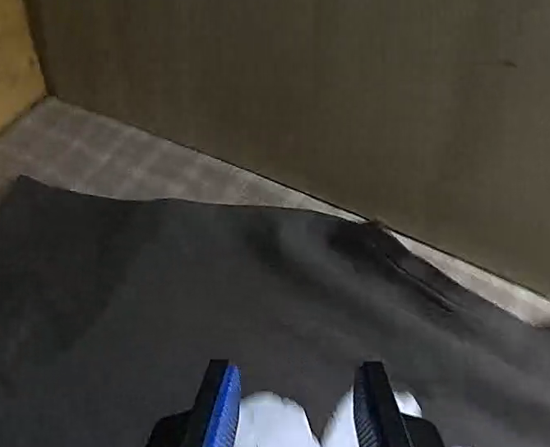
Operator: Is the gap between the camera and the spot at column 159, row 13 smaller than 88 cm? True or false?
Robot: true
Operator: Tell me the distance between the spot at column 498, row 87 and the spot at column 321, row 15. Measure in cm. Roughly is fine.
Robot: The actual distance between the spot at column 498, row 87 and the spot at column 321, row 15 is close to 11 cm.
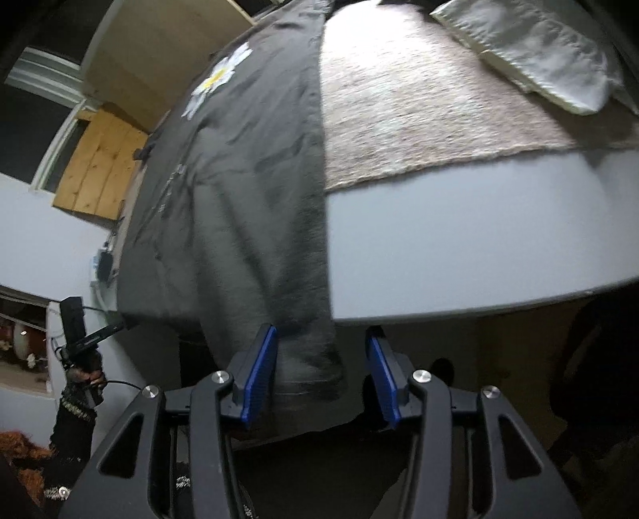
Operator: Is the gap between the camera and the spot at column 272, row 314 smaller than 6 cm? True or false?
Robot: false
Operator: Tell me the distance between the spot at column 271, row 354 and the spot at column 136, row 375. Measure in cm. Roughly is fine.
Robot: The actual distance between the spot at column 271, row 354 and the spot at column 136, row 375 is close to 83 cm.
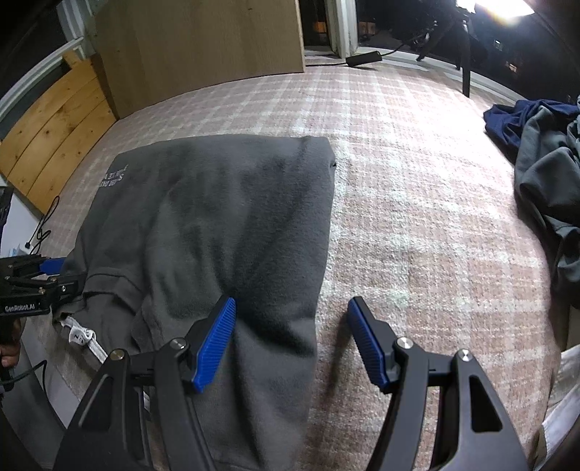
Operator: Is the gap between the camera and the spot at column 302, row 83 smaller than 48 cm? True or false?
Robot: true
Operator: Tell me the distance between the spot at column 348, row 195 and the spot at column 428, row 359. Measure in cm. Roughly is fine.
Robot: The actual distance between the spot at column 348, row 195 and the spot at column 428, row 359 is close to 13 cm.
